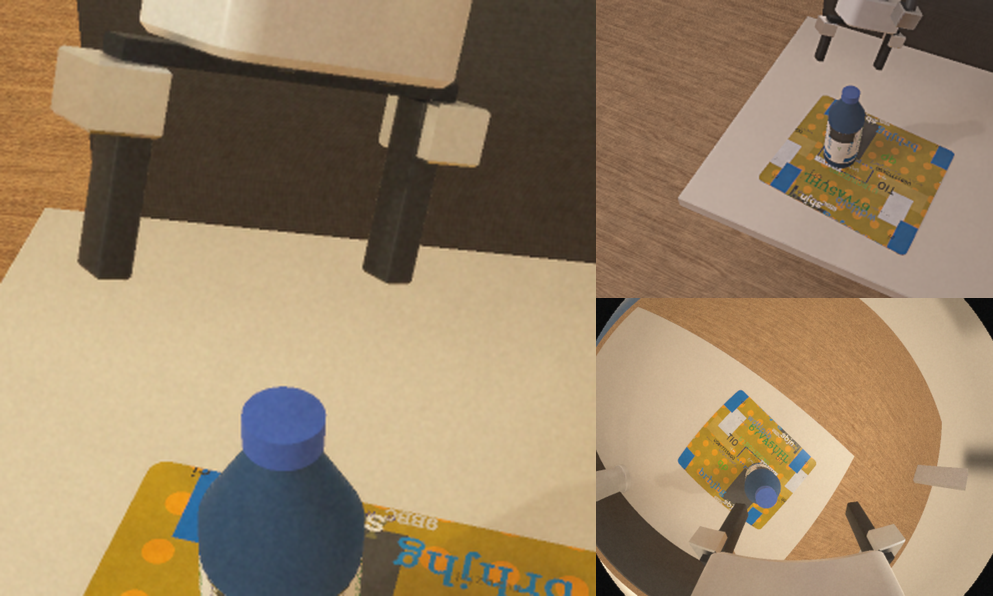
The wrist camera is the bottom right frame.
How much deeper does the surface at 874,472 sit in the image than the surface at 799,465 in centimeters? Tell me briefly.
126.0cm more distance.

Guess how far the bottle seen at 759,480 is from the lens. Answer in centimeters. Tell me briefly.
Maybe 20.5cm.

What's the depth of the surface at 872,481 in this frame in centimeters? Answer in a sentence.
The surface at 872,481 sits about 162.7cm away.

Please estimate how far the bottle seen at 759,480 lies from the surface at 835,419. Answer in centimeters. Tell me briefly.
approx 136.2cm

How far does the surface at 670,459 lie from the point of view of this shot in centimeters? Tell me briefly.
26.5cm or so.

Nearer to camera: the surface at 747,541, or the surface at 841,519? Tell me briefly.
the surface at 747,541

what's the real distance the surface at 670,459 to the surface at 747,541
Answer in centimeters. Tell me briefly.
Close to 31.1cm.

